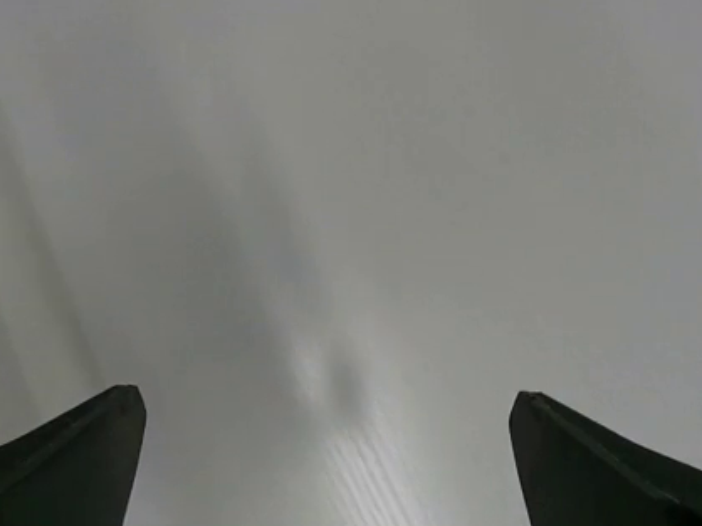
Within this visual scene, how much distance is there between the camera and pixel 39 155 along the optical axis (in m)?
0.387

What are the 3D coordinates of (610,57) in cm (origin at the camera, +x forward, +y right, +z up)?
(43.5, 16.5, 13.0)

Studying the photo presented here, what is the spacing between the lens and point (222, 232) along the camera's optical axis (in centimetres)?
39.2

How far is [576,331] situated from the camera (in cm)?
40.6

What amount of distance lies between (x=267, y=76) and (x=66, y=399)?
225 mm

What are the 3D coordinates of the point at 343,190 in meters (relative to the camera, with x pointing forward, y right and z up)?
(0.403, -0.005, 0.043)

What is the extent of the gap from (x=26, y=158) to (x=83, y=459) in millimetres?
324

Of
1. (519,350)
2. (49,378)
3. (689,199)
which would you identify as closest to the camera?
(49,378)

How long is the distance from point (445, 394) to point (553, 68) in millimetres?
216

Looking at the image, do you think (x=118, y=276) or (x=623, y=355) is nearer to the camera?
(x=118, y=276)

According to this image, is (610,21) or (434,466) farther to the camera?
(610,21)

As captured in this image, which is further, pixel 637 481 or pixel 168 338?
pixel 168 338

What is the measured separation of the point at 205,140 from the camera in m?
0.399

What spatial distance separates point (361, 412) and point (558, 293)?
0.141 m

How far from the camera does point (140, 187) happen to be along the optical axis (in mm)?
391

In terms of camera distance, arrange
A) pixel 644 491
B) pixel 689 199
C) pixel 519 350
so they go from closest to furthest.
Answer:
pixel 644 491, pixel 519 350, pixel 689 199

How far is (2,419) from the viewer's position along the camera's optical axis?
0.349 m

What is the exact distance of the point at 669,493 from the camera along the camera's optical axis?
8.7 cm

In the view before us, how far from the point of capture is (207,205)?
15.49 inches

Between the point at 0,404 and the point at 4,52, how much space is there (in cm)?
20.6

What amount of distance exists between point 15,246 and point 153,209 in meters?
0.082

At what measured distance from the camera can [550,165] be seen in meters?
0.420

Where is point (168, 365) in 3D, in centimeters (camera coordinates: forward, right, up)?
(37.7, -10.6, -6.0)
